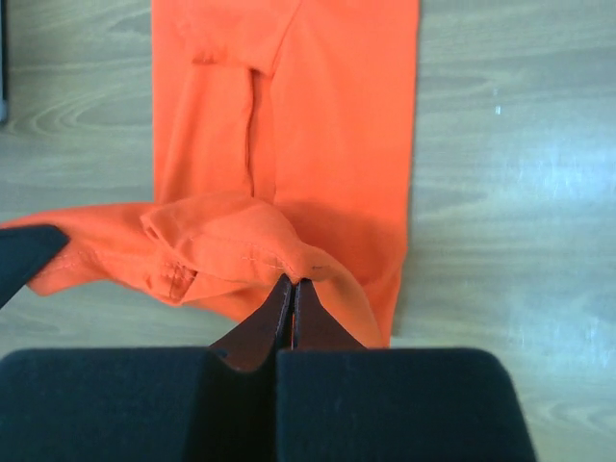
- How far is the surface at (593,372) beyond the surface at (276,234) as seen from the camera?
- About 2.3 in
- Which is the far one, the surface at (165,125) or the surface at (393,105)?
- The surface at (165,125)
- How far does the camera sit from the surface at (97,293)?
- About 14.4 in
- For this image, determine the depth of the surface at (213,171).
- About 11.7 in
